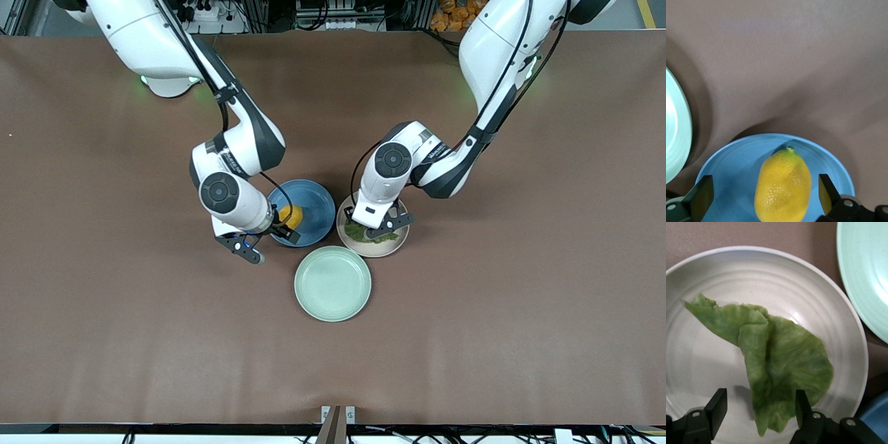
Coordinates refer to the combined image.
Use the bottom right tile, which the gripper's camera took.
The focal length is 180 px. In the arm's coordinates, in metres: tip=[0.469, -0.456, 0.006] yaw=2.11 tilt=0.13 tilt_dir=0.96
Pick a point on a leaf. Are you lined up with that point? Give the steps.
Leaf: pixel (780, 358)
Going straight down, the gripper lands at: (761, 402)
Offset right in the image ~ 0.017 m
Offset up in the image ~ 0.044 m
Image right, in the arm's axes = (cos(yaw), sin(yaw)) = (cos(2.11), sin(2.11)) = (-0.513, 0.858)
Image up, in the arm's axes = (-sin(yaw), cos(yaw)) = (-0.858, -0.513)
Move = offset right * image right + offset up * image up = 0.017 * (-0.513, 0.858) + 0.044 * (-0.858, -0.513) = (-0.046, -0.008) m
Target = tip + move = (0.469, -0.456) + (-0.046, -0.008) = (0.423, -0.464) m
Distance to move = sqrt((-0.046)**2 + (-0.008)**2) = 0.047 m
Lined up (within 0.02 m)? 0.047 >= 0.02, so no
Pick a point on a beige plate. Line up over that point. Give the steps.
Beige plate: pixel (667, 360)
Going straight down, the gripper lands at: (761, 402)
Offset right in the image ~ -0.081 m
Offset up in the image ~ 0.042 m
Image right, in the arm's axes = (cos(yaw), sin(yaw)) = (cos(2.11), sin(2.11)) = (-0.513, 0.858)
Image up, in the arm's axes = (-sin(yaw), cos(yaw)) = (-0.858, -0.513)
Move = offset right * image right + offset up * image up = -0.081 * (-0.513, 0.858) + 0.042 * (-0.858, -0.513) = (0.006, -0.091) m
Target = tip + move = (0.469, -0.456) + (0.006, -0.091) = (0.475, -0.547) m
Distance to move = sqrt(0.006**2 + (-0.091)**2) = 0.091 m
Lined up already (within 0.02 m)? 0.091 >= 0.02, so no
